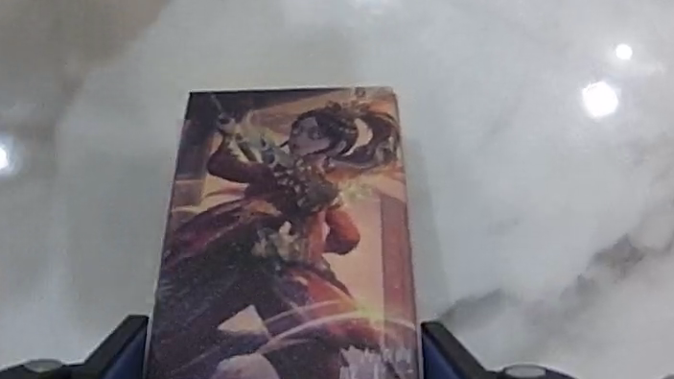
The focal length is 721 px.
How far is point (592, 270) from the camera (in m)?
0.187
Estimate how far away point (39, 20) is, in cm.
24.7
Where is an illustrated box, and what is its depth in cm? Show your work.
Location: (289, 248)
Edge pixels: (160, 259), (411, 259)
Size in the image = 411 - 160 = 251 px
Physical size ≈ 4.8 cm
Distance from the camera = focal length × physical size / size in the image = 721 × 4.8 / 251 = 13.8 cm
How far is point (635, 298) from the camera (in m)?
0.182
